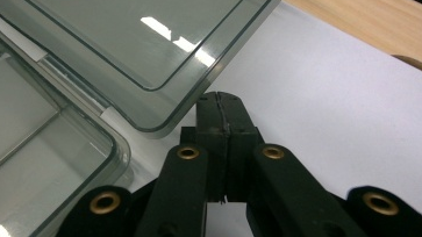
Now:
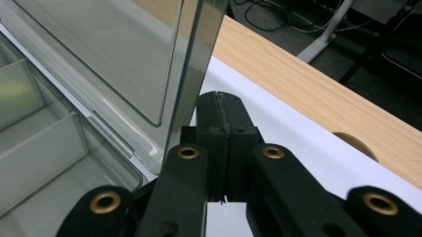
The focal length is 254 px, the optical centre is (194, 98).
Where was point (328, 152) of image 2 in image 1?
[387, 81]
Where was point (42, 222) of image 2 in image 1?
[10, 203]
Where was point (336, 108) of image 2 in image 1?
[389, 24]
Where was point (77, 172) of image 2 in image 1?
[49, 136]
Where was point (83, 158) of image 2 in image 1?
[55, 118]
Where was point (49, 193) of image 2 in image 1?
[16, 166]
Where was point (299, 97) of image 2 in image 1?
[338, 14]
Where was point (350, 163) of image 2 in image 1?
[420, 93]
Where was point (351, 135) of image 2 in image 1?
[411, 57]
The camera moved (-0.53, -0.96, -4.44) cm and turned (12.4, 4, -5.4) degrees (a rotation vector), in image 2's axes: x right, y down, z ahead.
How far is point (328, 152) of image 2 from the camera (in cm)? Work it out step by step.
Same point in image 1: (387, 81)
Lens distortion: small
Without the rotation = (387, 81) rotated by (-12.4, -4, 5.4) degrees = (361, 153)
Parallax in x = 361 - 328 = 33 px
Pixels from centre = 361 - 194 = 167 px
Depth = (focal length * move right - pixels from centre * move ahead) / parallax = (254 * (-0.53) - 167 * (-4.44)) / 33 = (-134.62 - (-741.48)) / 33 = 606.86 / 33 = 18.4 cm
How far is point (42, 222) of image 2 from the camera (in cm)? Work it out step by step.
Same point in image 1: (10, 203)
Lens distortion: small
Without the rotation = (10, 203) rotated by (-12.4, -4, 5.4) degrees = (-58, 261)
Parallax in x = -58 - 42 = -100 px
Pixels from centre = -58 - 194 = -252 px
Depth = (focal length * move right - pixels from centre * move ahead) / parallax = (254 * (-0.53) - (-252) * (-4.44)) / (-100) = (-134.62 - 1118.88) / (-100) = -1253.5 / (-100) = 12.5 cm
